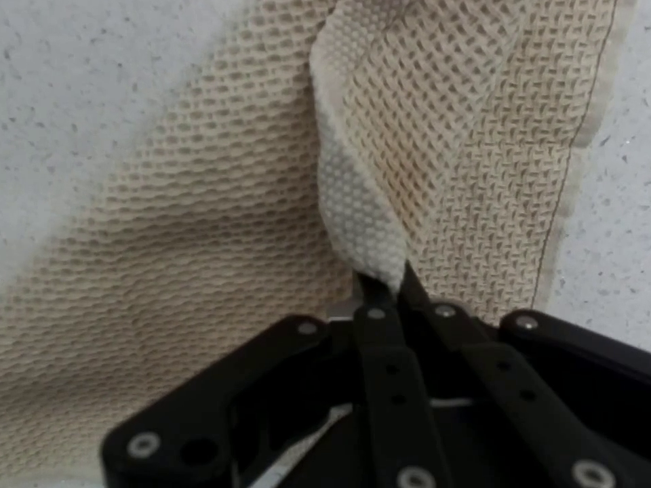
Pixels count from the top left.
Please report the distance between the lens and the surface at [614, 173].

Around 19 centimetres

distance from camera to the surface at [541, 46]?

Around 17 centimetres

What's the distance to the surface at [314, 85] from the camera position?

Around 16 centimetres

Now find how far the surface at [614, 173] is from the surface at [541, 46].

Around 6 centimetres

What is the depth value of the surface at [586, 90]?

Around 18 centimetres

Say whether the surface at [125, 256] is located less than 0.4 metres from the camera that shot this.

Yes

